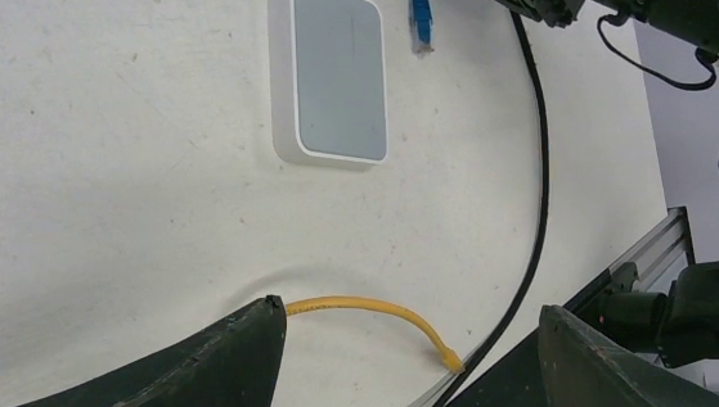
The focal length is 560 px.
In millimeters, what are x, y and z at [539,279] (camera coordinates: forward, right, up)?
(494, 166, -69)

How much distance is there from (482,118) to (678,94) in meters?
0.436

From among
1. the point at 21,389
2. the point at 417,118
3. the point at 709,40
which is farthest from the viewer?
the point at 417,118

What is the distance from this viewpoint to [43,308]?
242mm

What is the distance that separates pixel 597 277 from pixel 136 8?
1.602 ft

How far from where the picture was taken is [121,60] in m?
0.276

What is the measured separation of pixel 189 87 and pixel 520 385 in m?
0.346

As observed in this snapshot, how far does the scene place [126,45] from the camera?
0.916ft

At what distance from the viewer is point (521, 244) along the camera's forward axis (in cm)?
48.0

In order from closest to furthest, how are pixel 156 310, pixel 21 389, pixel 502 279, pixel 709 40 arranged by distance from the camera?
1. pixel 21 389
2. pixel 156 310
3. pixel 709 40
4. pixel 502 279

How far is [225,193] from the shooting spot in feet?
0.991

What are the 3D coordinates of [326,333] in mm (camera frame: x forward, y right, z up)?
(332, -19, -78)

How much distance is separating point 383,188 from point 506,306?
0.164 m

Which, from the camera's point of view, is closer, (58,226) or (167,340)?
(58,226)

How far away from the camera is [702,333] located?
1.467 ft

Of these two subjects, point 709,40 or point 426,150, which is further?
point 426,150

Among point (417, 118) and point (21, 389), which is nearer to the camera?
point (21, 389)

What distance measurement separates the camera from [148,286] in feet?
0.889

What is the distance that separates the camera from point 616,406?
0.081 meters

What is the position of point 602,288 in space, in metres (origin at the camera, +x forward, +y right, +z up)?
(0.563, 0.260, -0.090)

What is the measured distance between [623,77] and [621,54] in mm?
57

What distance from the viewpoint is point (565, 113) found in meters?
0.554

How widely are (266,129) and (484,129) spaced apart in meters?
0.207
